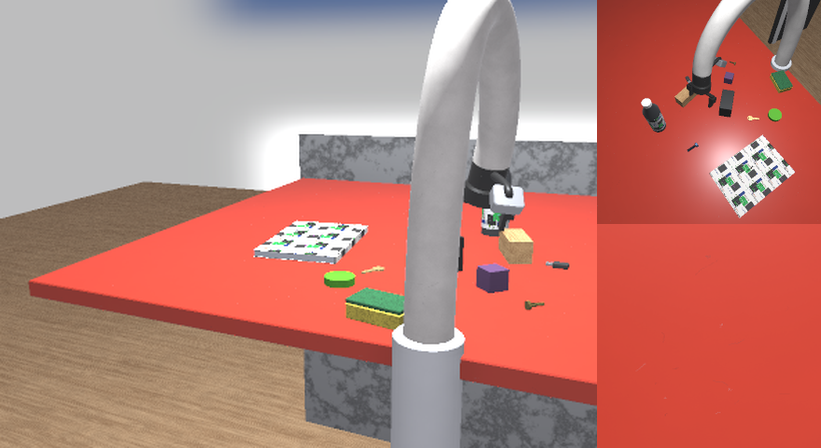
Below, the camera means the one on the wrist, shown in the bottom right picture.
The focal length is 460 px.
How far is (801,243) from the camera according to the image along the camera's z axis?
14.5 cm

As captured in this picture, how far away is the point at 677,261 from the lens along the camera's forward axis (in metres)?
0.14

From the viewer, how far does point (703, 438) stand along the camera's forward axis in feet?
0.67

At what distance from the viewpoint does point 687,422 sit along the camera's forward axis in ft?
0.64

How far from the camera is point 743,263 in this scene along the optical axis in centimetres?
14.8

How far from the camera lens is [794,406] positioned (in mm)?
197
